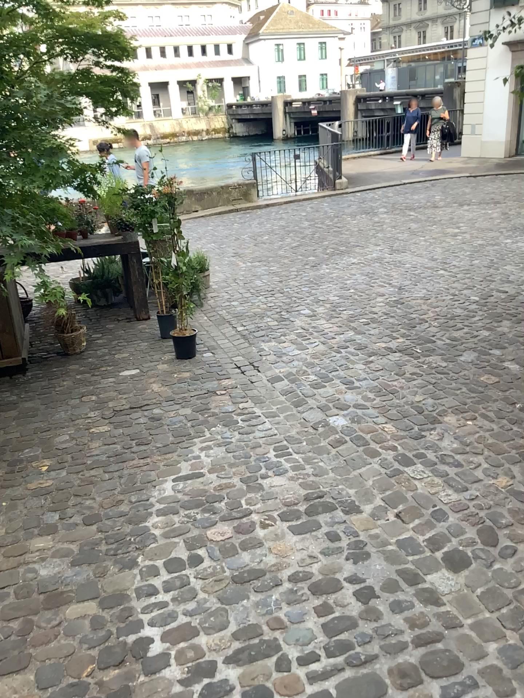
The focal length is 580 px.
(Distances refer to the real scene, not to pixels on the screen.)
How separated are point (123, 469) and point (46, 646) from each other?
1.08 m

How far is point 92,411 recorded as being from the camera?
358cm

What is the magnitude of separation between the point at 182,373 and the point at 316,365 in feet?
3.08

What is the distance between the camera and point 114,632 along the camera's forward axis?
192cm

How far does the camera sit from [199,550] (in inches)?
89.5

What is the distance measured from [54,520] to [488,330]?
130 inches

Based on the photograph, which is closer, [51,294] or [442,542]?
[442,542]

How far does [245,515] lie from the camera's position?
2.47m

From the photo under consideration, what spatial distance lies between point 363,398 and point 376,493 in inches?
38.8

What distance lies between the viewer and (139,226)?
4590 mm

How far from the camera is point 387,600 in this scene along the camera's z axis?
1.98m

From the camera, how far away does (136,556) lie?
2.27m

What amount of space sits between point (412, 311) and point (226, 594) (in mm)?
3400

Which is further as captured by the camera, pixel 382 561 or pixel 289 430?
pixel 289 430

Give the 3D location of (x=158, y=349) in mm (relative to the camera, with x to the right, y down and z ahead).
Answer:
(-816, 61, 4637)

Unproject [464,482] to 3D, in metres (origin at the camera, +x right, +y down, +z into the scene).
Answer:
(0.90, 0.62, 2.57)

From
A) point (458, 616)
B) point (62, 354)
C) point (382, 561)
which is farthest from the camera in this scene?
point (62, 354)

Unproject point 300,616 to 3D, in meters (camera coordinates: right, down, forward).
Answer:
(0.13, 0.91, 1.93)

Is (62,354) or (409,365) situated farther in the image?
(62,354)

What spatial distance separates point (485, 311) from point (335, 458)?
8.29ft

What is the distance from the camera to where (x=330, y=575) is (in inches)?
82.8

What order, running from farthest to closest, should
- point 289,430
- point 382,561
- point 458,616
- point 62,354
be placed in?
1. point 62,354
2. point 289,430
3. point 382,561
4. point 458,616

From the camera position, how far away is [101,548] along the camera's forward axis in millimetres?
2330
